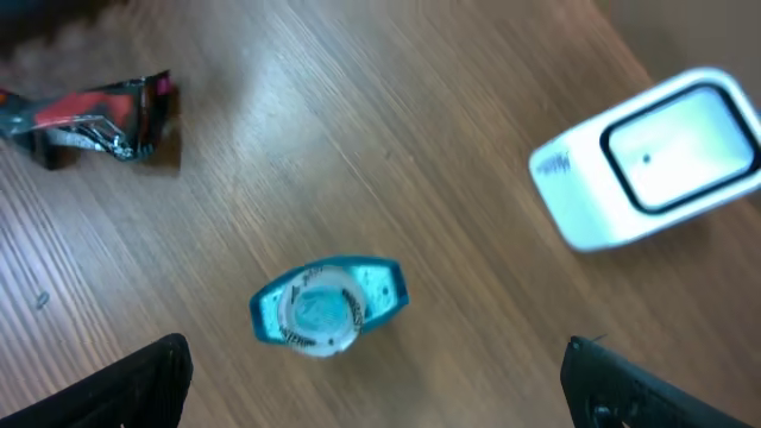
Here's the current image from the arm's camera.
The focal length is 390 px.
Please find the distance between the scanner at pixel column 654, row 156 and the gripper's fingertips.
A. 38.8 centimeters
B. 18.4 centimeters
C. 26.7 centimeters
C.
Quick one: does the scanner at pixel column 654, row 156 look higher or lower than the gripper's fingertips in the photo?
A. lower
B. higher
B.
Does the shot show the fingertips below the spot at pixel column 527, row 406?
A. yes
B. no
B.
